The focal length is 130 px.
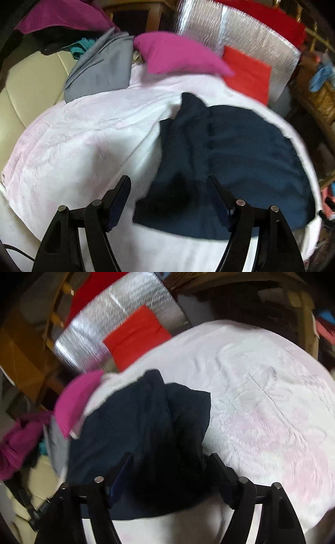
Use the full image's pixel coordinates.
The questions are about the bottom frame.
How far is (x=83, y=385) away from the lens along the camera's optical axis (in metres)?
0.539

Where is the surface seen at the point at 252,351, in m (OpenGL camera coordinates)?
(0.208, 0.170, -0.242)

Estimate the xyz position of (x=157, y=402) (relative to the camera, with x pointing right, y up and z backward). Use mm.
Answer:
(-20, 28, -221)

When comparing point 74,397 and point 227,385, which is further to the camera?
point 74,397

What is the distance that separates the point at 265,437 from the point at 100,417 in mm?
345

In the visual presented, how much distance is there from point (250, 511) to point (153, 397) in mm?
219

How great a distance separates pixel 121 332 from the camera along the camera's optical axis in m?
0.701

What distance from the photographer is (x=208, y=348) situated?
1.137 ft

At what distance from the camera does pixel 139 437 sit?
0.662 feet

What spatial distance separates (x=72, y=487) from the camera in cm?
6.2

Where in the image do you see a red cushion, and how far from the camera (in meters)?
(136, 337), 0.684 meters

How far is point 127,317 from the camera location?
67.7 cm

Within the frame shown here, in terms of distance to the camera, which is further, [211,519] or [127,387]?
[127,387]

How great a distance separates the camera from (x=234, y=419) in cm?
18.5

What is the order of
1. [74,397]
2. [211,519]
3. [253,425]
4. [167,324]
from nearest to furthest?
1. [211,519]
2. [253,425]
3. [74,397]
4. [167,324]

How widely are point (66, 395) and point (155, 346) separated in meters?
0.584

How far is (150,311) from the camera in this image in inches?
25.52

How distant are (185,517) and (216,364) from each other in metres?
0.325
